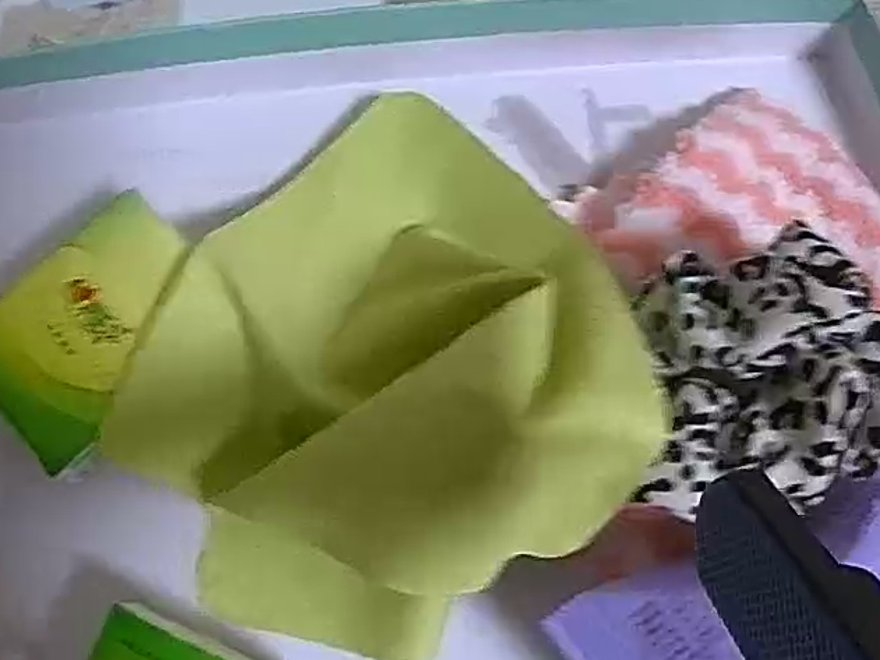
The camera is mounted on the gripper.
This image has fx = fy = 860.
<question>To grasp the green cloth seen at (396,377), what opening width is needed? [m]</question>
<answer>0.119</answer>
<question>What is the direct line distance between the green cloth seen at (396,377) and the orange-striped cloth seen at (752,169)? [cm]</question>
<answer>11.6</answer>
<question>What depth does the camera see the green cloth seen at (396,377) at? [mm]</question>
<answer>191</answer>
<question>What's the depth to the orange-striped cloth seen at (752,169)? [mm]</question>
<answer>216</answer>
